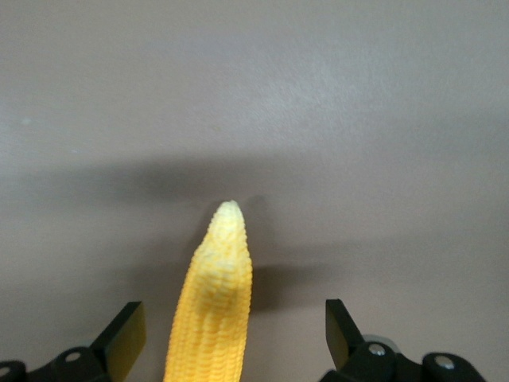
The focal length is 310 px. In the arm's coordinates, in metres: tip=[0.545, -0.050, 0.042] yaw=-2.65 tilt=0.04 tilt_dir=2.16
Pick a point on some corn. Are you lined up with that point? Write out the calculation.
Corn: at (209, 329)
Where the gripper would land: (236, 304)
Gap right in the image ≈ -0.014 m
Gap up in the image ≈ -0.011 m
Image right, in the arm's axes = (cos(yaw), sin(yaw)) = (cos(-2.65), sin(-2.65)) = (-0.882, -0.472)
Image up, in the arm's axes = (-sin(yaw), cos(yaw)) = (0.472, -0.882)
Move = gap right × image right + gap up × image up = -0.014 × (-0.882, -0.472) + (-0.011) × (0.472, -0.882) = (0.007, 0.016) m
Goal = tip + move = (0.545, -0.050) + (0.007, 0.016) = (0.552, -0.034) m
Distance to move = √(0.007² + 0.016²) = 0.017 m
Lined up (within 0.02 m)? 0.017 < 0.02, so yes
